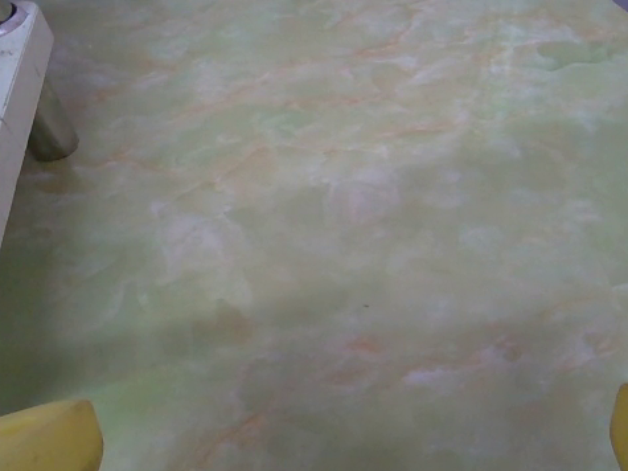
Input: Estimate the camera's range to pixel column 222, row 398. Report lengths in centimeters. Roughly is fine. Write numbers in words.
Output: seventeen centimetres
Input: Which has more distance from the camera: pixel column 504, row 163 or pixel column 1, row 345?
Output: pixel column 504, row 163
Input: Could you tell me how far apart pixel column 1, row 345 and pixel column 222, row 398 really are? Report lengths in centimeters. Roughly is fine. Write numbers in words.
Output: nine centimetres
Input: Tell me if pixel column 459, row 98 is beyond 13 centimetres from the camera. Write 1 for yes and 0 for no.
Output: 1
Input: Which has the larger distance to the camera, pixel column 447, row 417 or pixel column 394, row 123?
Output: pixel column 394, row 123
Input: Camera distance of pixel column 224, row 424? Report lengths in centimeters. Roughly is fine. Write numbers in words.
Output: seventeen centimetres
